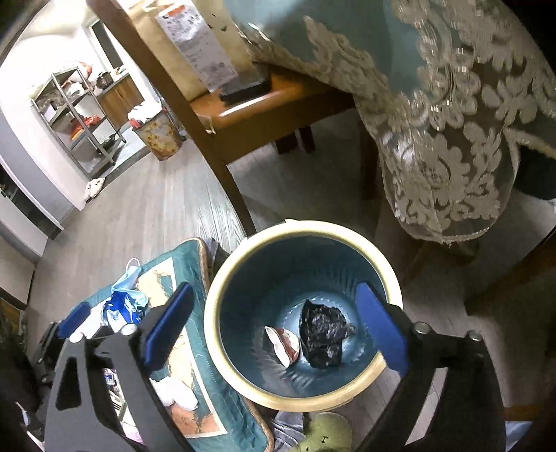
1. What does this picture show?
An open gripper is held over a round bin with a little rubbish in it, on a wood-look floor beside a patterned mat, a wooden chair and a lace-edged cloth.
2. Estimate how far the spot at 127,283 lies from the white-and-red wrapper at 283,344 in the physical scene. In centimeters, please.
About 35.3 cm.
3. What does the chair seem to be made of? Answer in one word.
Wood
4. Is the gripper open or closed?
The gripper is open.
5. Is the blue-white wrapper at 120,313 less than 20 cm from the camera? Yes or no?
no
6. Tell me the distance between the mat at 195,271 and the blue-white wrapper at 120,313. In centimeters, please.
I get 18.2 cm.
7. Determine whether the spot at 195,403 is positioned at a distance of less than 15 cm from the camera. Yes or no?
no
